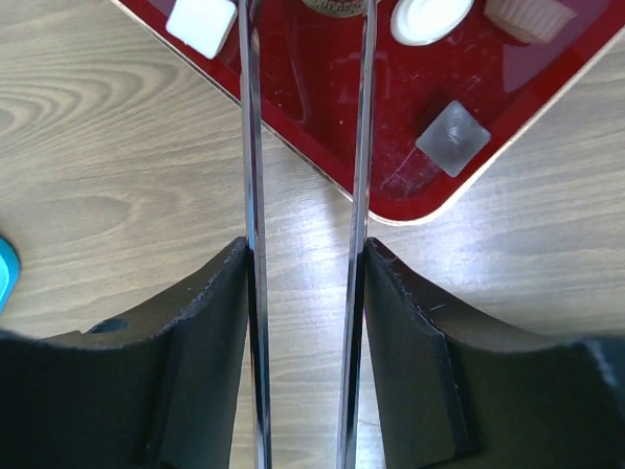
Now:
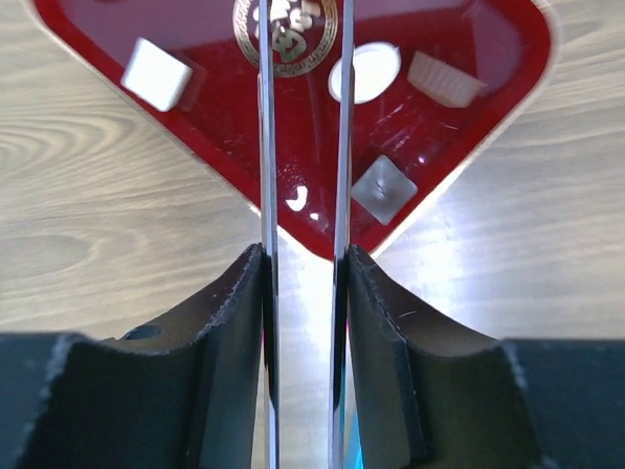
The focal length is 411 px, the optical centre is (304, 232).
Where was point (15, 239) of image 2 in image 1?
[50, 202]
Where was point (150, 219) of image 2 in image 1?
[194, 175]
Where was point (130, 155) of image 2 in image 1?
[172, 105]
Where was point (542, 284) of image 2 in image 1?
[621, 234]
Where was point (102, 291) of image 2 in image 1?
[144, 255]
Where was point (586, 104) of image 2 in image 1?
out of view
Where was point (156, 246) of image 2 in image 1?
[202, 204]
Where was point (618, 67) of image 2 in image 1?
out of view
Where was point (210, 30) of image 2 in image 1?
out of view
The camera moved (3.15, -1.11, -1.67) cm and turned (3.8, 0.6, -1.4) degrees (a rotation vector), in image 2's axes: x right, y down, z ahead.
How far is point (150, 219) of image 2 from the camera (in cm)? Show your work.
Match in image 1: (194, 175)
Lens distortion: small
Corrected for the turn = (194, 175) rotated by (-3.8, -0.6, 1.4) degrees = (191, 200)
Parallax in x = 191 - 150 = 41 px
Pixels from centre = 191 - 304 = -113 px
Depth = (focal length × move right - pixels from centre × move ahead) / parallax = (411 × 3.15 - (-113) × (-1.67)) / 41 = (1294.65 - 188.71) / 41 = 1105.94 / 41 = 27.0 cm
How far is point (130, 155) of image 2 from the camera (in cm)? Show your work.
Match in image 1: (172, 105)
Lens distortion: small
Corrected for the turn = (172, 105) rotated by (-3.8, -0.6, 1.4) degrees = (172, 131)
Parallax in x = 172 - 130 = 42 px
Pixels from centre = 172 - 304 = -132 px
Depth = (focal length × move right - pixels from centre × move ahead) / parallax = (411 × 3.15 - (-132) × (-1.67)) / 42 = (1294.65 - 220.44) / 42 = 1074.21 / 42 = 25.6 cm
